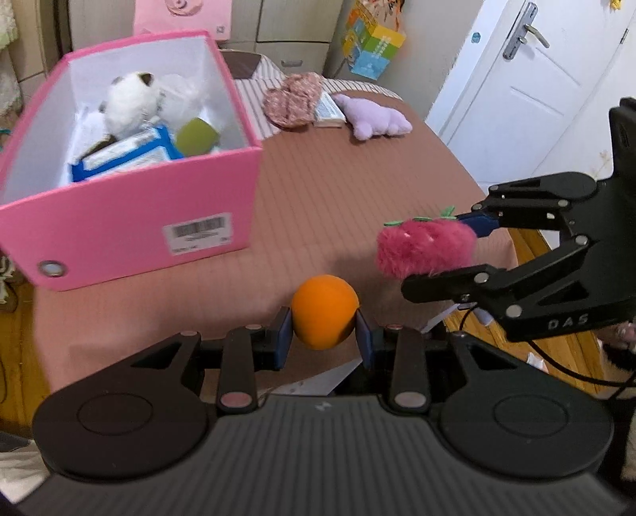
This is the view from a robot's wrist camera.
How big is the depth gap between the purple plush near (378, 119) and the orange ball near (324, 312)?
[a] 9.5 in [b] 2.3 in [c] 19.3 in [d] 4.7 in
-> a
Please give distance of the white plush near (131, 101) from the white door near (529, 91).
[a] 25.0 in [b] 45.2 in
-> b
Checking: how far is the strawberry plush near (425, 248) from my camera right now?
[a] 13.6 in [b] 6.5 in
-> b
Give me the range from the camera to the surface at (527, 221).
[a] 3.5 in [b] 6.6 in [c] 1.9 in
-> b
